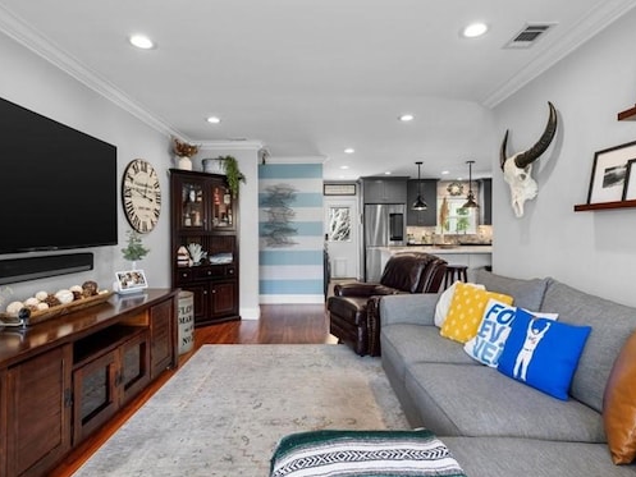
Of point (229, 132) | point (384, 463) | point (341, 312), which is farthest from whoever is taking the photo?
point (229, 132)

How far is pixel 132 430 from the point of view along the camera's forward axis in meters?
2.21

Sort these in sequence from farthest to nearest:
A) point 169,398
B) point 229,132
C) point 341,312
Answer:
1. point 229,132
2. point 341,312
3. point 169,398

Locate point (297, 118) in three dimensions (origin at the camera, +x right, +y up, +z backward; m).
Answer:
(-0.24, 1.36, -3.94)

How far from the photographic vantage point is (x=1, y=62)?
207cm

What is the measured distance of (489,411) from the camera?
4.89 feet

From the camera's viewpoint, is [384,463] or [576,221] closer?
[384,463]

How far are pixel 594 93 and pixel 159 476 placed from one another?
3263 millimetres

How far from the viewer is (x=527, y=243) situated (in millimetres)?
2871

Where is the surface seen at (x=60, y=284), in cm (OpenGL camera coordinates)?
(-189, -33, -257)

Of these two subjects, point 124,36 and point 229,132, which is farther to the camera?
point 229,132

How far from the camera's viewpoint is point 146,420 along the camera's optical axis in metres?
2.33

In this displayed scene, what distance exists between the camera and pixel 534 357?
5.70 ft

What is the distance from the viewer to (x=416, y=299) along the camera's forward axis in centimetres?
299

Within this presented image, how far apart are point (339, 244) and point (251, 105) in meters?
5.86

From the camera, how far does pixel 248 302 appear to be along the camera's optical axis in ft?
16.9

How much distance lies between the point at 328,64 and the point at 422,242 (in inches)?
267

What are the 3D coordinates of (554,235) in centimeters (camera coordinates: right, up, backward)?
(169, 2, -254)

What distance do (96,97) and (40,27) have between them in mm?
840

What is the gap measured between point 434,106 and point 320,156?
2.60m

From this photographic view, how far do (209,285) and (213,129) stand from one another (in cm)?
200

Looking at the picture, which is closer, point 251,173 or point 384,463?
point 384,463

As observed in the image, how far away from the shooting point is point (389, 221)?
27.7 feet
